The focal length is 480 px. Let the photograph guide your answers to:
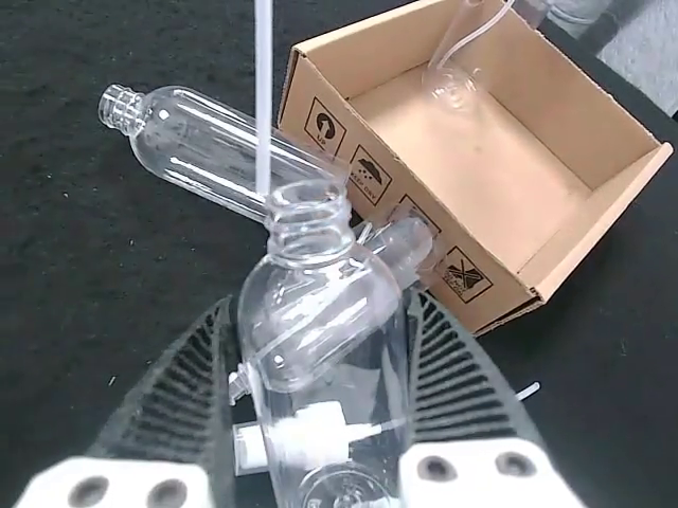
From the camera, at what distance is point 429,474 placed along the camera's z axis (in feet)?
0.257

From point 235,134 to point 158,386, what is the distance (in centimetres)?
13.2

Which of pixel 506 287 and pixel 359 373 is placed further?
pixel 506 287

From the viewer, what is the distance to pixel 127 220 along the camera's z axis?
212mm

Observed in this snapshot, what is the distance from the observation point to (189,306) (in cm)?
20.2

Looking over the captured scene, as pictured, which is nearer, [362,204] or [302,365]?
[302,365]

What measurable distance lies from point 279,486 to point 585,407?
0.579ft

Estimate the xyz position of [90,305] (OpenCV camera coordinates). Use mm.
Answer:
(-96, 23, 191)

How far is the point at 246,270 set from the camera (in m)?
0.217

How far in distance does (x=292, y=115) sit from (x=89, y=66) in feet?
0.348

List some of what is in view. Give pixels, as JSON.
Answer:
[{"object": "clear open bottle", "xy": [319, 319]}]

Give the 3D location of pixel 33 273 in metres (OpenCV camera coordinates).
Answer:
(-0.118, 0.010, 0.190)

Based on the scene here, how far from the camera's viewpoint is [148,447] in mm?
85

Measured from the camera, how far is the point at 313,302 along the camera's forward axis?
0.364ft

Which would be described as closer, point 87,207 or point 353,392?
point 353,392

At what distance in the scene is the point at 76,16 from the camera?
0.259 metres

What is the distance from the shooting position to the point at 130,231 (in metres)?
0.210

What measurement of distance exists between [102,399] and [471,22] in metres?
0.291
